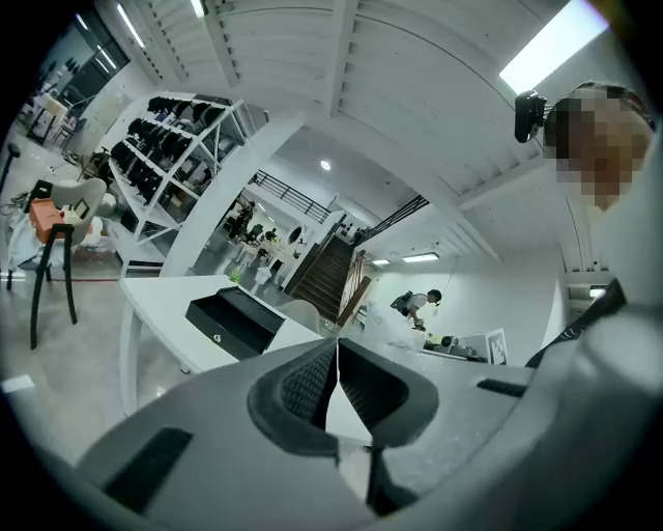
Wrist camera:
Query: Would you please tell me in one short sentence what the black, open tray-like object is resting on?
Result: The black tray-like object is on the white table.
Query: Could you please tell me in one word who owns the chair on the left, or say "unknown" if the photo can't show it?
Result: Unknown
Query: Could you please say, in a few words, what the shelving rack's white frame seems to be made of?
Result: Painted metal, it seems
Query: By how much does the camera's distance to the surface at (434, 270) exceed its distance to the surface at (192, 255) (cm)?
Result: 184.4
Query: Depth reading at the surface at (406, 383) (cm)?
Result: 6.1
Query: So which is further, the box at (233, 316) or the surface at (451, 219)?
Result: surface at (451, 219)
